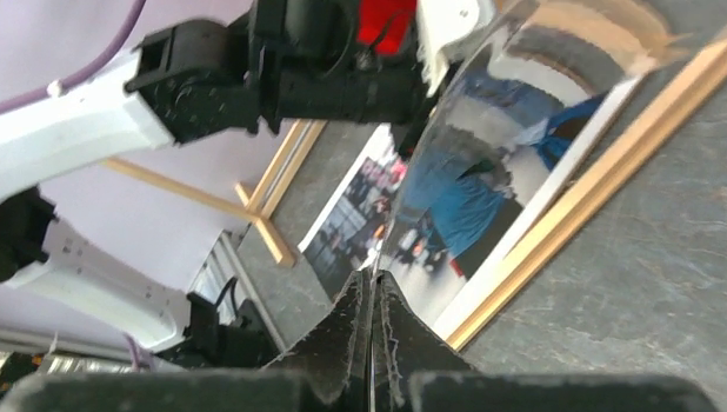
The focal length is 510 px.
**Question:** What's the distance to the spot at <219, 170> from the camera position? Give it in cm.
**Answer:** 91.4

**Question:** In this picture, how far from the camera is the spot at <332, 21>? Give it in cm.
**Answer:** 33.8

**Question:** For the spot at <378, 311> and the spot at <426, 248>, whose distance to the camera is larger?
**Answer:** spot at <426, 248>

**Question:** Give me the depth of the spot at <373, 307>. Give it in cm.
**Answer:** 11.1

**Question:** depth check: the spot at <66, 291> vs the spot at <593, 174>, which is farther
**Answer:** spot at <66, 291>

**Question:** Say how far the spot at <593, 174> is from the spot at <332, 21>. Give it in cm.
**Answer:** 24.3

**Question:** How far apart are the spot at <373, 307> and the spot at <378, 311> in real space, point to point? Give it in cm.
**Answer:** 0.2

